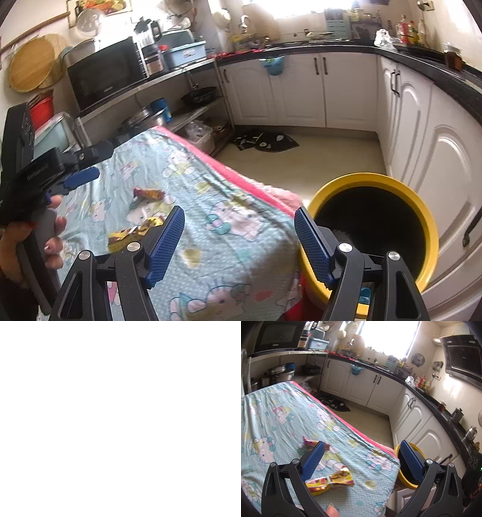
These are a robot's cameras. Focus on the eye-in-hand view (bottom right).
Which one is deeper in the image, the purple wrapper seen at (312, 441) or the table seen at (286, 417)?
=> The table.
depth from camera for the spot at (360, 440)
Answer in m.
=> 0.320 meters.
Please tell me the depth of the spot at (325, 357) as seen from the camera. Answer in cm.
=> 112.6 centimeters.
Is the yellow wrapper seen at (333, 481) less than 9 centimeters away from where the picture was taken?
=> No.
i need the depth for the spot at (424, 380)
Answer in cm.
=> 128.6 centimeters.
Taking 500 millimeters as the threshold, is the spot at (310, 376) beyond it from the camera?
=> Yes.
